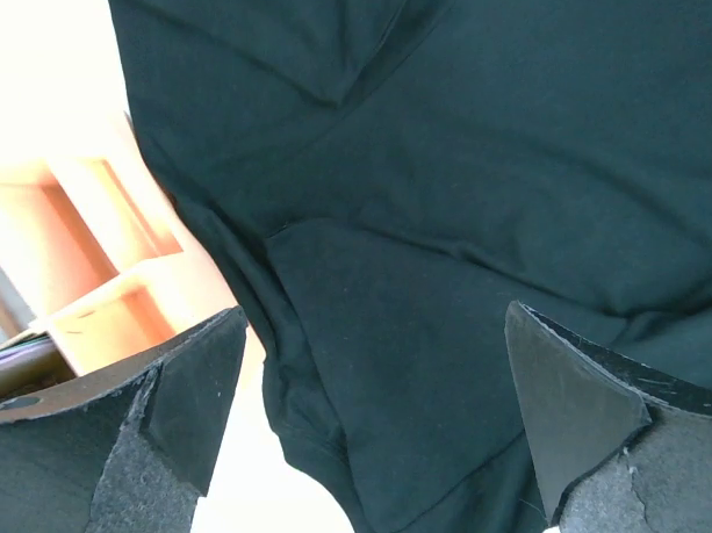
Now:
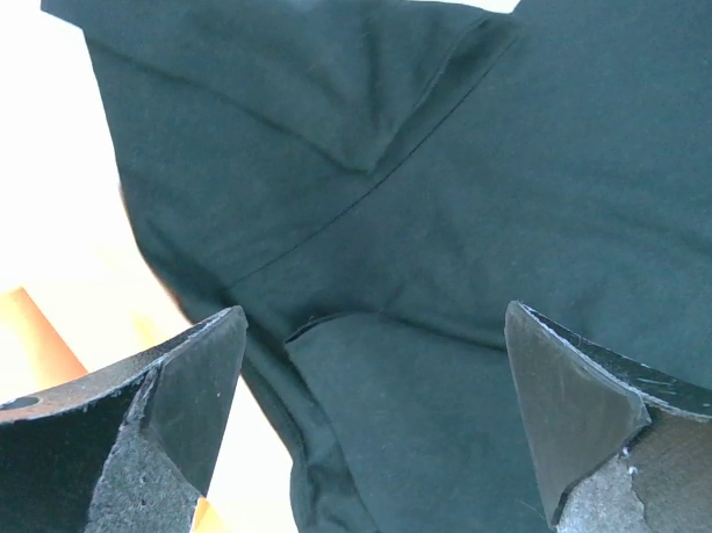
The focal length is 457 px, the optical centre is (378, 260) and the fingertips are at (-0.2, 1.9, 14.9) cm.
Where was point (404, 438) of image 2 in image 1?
[363, 329]
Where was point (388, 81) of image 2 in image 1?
[354, 31]
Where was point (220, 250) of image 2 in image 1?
[211, 166]
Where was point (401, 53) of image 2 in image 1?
[364, 8]
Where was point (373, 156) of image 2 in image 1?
[341, 91]
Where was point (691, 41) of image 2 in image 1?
[588, 14]
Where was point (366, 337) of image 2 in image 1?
[332, 238]
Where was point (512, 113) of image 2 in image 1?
[452, 63]
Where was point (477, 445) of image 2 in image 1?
[424, 334]
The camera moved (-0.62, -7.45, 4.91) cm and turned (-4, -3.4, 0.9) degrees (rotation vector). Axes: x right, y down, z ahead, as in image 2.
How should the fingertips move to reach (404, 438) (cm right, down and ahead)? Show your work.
In image 1: (363, 329)
Lens distortion: small
Corrected for the turn = (363, 329) rotated by (4, 3.4, -0.9) degrees = (391, 297)
Shift in y = 297 - 438 = -141 px
Pixels from centre = 297 - 260 = 37 px
Depth = (focal length × move down - pixels from centre × move ahead) / shift = (457 × (-7.45) - 37 × 4.91) / (-141) = (-3404.65 - 181.67) / (-141) = -3586.32 / (-141) = 25.4 cm
Right of the camera = (x - centre x) × depth / focal length = (404 - 378) × 25.4 / 457 = 1.4 cm
Down from the camera = (y - centre y) × depth / focal length = (438 - 260) × 25.4 / 457 = 9.9 cm
From the fingertips = (right, down, depth) - fingertips = (1.4, 9.9, 25.4) - (-0.2, 1.9, 14.9) = (1.6, 8.0, 10.5) cm
Between the fingers? no
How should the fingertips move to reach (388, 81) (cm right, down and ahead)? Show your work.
In image 1: (354, 31)
Lens distortion: small
Corrected for the turn = (354, 31) rotated by (4, 3.4, -0.9) degrees = (377, -10)
Shift in y = -10 - 81 = -91 px
Pixels from centre = -10 - 260 = -270 px
Depth = (focal length × move down - pixels from centre × move ahead) / shift = (457 × (-7.45) - (-270) × 4.91) / (-91) = (-3404.65 - (-1325.7)) / (-91) = -2078.95 / (-91) = 22.8 cm
Right of the camera = (x - centre x) × depth / focal length = (388 - 378) × 22.8 / 457 = 0.5 cm
Down from the camera = (y - centre y) × depth / focal length = (81 - 260) × 22.8 / 457 = -8.9 cm
From the fingertips = (right, down, depth) - fingertips = (0.5, -8.9, 22.8) - (-0.2, 1.9, 14.9) = (0.7, -10.8, 7.9) cm
Between the fingers? no
